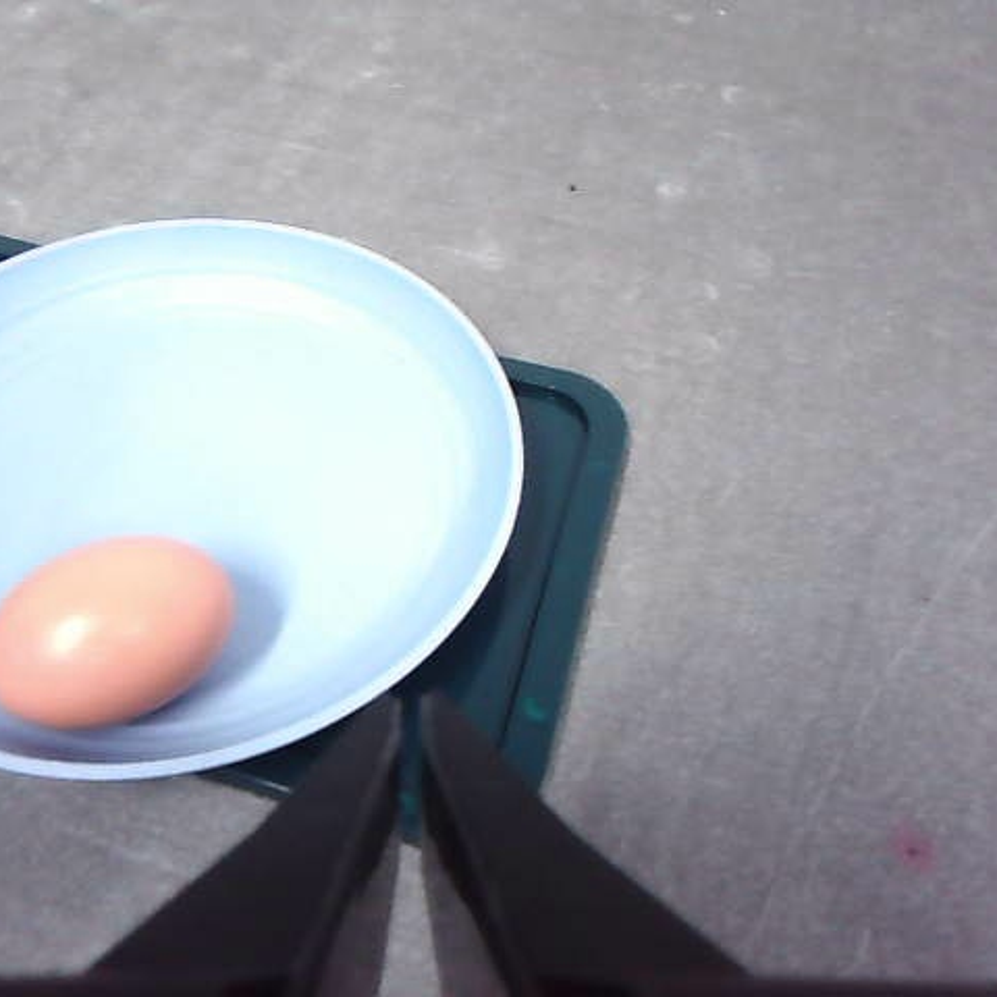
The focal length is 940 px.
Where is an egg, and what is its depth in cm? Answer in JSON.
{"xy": [119, 624], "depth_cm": 21.0}
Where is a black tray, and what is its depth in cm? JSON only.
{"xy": [501, 665], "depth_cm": 25.3}
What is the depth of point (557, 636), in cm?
25.5
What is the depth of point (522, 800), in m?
0.092
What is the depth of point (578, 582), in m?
0.267
